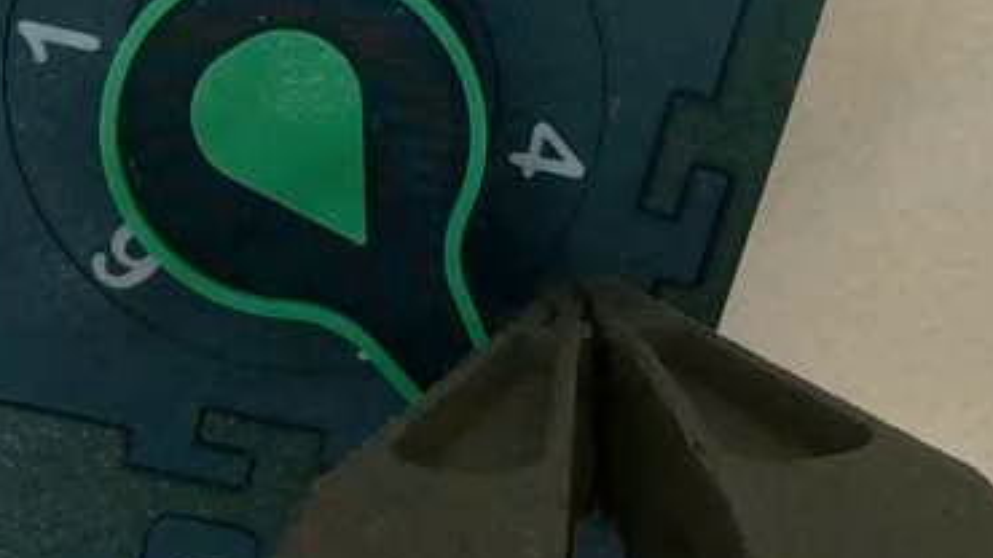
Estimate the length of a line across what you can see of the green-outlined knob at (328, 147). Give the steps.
Actual span ≈ 4.2 cm
Edge pixels: (119, 46), (472, 217)
Span in pixels = √((472 - 119)² + (217 - 46)²) = 392 px
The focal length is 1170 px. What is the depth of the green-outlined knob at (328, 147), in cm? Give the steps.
Distance from the camera = focal length × actual span / span in pixels = 1170 × 4.2 / 392 = 12.5 cm
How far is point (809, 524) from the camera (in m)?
0.079
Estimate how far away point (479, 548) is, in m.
0.076
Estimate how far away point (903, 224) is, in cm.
25.4
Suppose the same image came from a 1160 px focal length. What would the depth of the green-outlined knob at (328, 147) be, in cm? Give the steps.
Distance from the camera = focal length × actual span / span in pixels = 1160 × 4.2 / 392 = 12.4 cm
